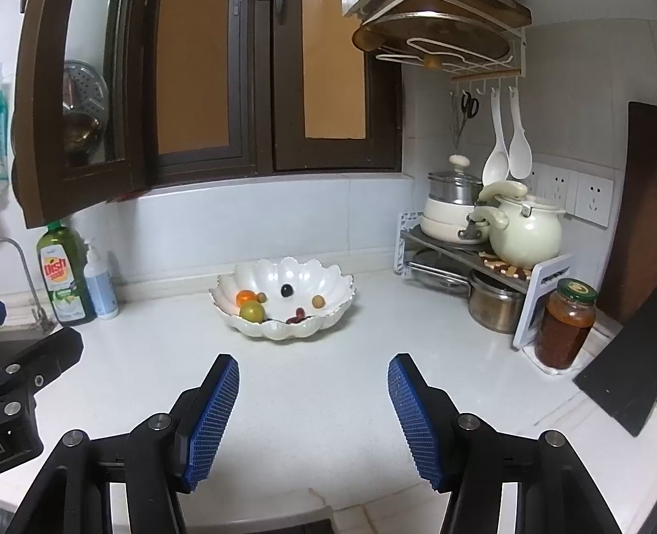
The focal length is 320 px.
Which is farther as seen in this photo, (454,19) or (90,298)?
(90,298)

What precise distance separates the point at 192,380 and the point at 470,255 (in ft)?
1.87

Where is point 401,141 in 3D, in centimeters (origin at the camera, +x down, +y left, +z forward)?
(-35.3, -20.8, 82.9)

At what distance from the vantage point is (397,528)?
23.3 centimetres

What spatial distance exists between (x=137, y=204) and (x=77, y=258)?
0.612ft

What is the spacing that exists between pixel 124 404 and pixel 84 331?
11.46 inches

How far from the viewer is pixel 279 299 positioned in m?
0.68

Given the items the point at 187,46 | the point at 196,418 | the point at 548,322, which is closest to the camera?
the point at 196,418

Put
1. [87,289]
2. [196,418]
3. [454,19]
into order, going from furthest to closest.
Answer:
[87,289], [454,19], [196,418]

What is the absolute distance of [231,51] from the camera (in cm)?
67.5

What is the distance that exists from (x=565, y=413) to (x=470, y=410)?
0.17 m

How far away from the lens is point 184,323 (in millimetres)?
595

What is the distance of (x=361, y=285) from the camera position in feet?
2.52

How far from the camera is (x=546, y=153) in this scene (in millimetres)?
537

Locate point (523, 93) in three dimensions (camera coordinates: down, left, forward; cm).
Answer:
(-40.2, -45.6, 54.5)

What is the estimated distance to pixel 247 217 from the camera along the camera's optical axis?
71.3 centimetres

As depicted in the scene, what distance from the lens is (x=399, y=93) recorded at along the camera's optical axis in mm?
770

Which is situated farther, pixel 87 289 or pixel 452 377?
pixel 87 289

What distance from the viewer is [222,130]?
29.80 inches

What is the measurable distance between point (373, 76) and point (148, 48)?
61.3 cm

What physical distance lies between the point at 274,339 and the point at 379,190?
47.4 centimetres

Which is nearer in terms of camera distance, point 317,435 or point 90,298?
point 317,435

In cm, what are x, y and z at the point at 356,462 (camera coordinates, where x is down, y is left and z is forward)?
(22.8, -3.6, 31.8)
